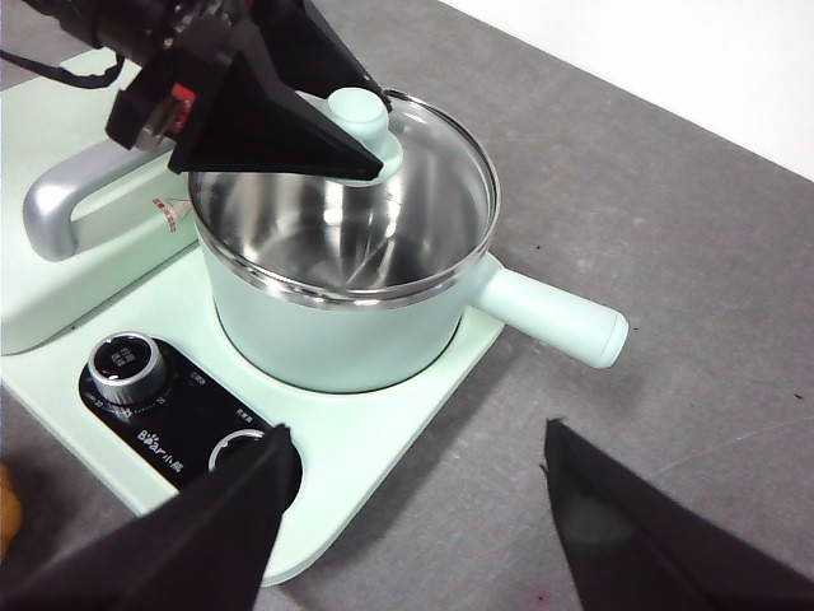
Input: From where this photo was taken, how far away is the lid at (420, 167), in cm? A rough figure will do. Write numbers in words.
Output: thirty-two centimetres
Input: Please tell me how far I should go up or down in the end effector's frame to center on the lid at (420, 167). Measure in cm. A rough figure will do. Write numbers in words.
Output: up three centimetres
